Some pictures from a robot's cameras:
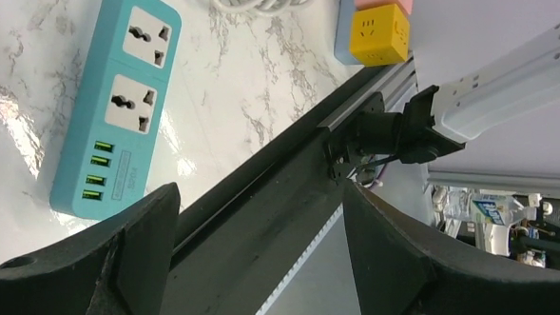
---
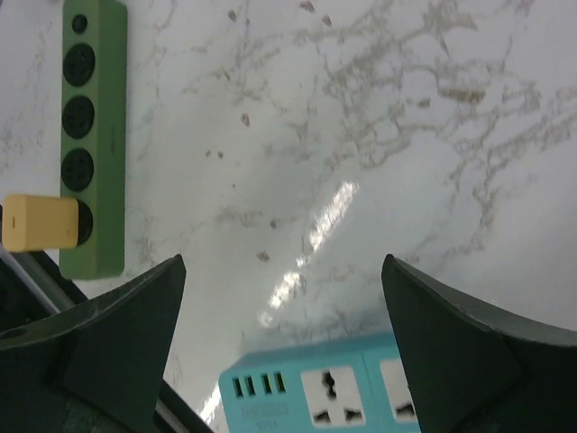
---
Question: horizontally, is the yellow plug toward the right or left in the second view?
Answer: Left

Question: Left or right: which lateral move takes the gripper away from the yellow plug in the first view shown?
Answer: Left

